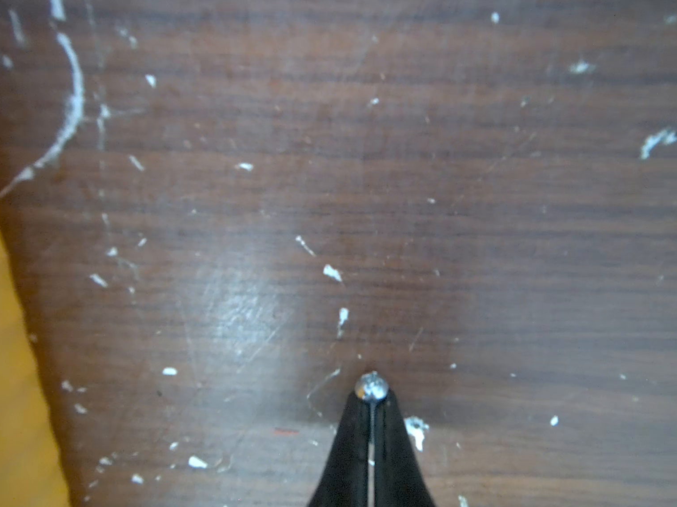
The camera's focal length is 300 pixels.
(1) Let me check the distance from the point at (387, 148) to the bare worktop located at (492, 214). (in centimeters) Return JSON.
Solution: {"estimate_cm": 3.3}
(2) Could you work out the distance between the point at (410, 246) and the point at (386, 455), in centimeters? Return JSON.
Solution: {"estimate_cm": 4.8}
(3) How far is the point at (75, 453) from the point at (175, 141), in centimeters? Return JSON.
Solution: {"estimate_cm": 10.5}
(4) Is the point at (75, 453) further away from the camera than the point at (435, 231)? Return JSON.
Solution: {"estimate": true}
